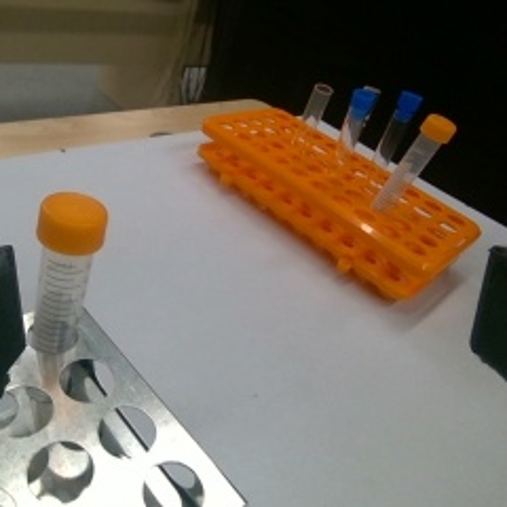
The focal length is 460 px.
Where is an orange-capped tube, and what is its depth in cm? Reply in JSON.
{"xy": [72, 220], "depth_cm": 13.7}
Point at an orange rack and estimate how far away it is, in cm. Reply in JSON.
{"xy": [271, 157], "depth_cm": 40.5}
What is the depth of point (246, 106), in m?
0.69
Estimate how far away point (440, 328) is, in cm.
35.2
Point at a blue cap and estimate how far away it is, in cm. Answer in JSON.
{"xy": [408, 100], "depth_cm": 35.7}
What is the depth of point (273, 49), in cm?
137.5
